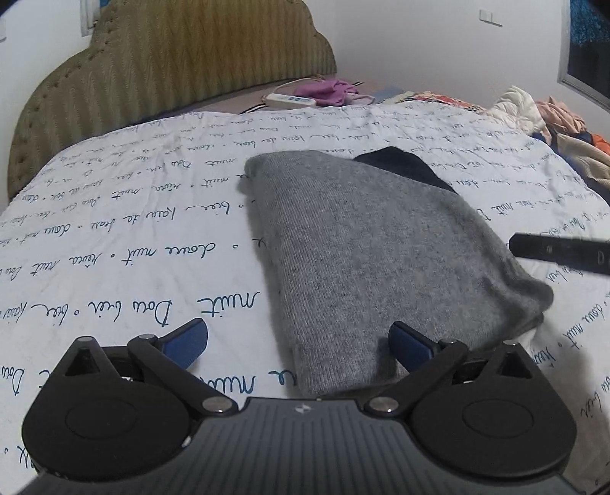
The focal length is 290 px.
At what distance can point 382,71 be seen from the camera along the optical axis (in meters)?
1.732

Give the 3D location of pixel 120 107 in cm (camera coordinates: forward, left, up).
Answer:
(71.4, 60.2, 49.5)

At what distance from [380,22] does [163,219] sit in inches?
85.83

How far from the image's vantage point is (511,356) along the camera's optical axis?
0.072m

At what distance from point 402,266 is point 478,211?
209 millimetres

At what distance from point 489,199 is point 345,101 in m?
0.731

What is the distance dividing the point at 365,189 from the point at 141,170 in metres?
0.348

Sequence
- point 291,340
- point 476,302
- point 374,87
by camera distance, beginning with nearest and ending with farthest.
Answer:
point 291,340
point 476,302
point 374,87

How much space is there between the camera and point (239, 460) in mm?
42

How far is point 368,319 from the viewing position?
0.529 ft

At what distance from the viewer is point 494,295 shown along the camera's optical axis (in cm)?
18.4

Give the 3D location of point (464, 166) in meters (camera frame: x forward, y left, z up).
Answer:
(0.414, -0.281, 0.153)

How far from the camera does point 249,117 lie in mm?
574

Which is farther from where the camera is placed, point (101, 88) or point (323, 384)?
point (101, 88)

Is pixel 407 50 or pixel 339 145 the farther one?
pixel 407 50

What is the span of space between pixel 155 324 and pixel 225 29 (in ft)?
4.225

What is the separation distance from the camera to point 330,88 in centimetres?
88.4

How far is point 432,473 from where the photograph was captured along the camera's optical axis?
3.6 centimetres

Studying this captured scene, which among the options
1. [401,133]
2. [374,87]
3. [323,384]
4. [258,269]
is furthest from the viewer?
[374,87]

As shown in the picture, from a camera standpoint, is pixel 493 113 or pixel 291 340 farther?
pixel 493 113

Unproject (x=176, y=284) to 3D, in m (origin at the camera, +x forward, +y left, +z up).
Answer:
(0.212, 0.099, -0.023)

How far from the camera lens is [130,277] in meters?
0.216

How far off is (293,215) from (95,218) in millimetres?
262
